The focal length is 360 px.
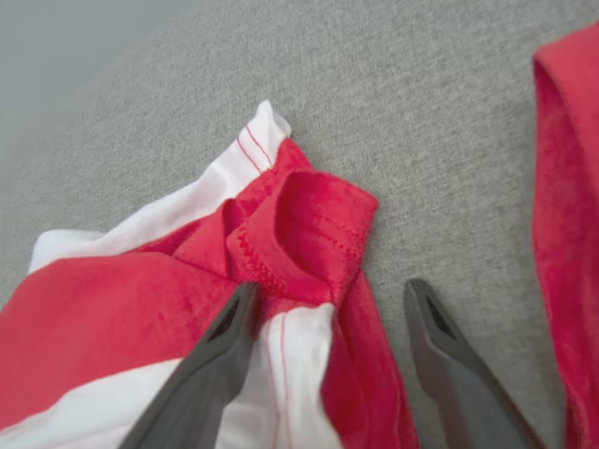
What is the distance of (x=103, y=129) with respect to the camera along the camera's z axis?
22.5 cm

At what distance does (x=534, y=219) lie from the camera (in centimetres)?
7.1

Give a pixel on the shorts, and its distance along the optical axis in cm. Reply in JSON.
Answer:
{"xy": [117, 318], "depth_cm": 11.0}

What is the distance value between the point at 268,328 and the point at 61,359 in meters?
0.071

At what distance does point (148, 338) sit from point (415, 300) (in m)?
0.078

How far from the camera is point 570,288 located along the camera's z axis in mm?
63

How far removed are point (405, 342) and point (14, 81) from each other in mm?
705

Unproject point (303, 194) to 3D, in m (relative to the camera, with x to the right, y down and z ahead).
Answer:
(0.001, -0.009, 0.107)

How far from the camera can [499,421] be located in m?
0.058

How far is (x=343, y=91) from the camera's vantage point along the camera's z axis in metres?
0.126

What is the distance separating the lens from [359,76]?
125 millimetres

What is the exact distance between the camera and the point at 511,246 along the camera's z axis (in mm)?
81

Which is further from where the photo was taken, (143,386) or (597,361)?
(143,386)

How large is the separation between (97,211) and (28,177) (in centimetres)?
12.5

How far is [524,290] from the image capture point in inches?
3.02

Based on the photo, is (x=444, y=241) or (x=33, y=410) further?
(x=33, y=410)

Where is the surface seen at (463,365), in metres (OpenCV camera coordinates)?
(0.033, 0.029, 0.069)

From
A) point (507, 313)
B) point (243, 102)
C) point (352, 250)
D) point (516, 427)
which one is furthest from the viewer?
point (243, 102)
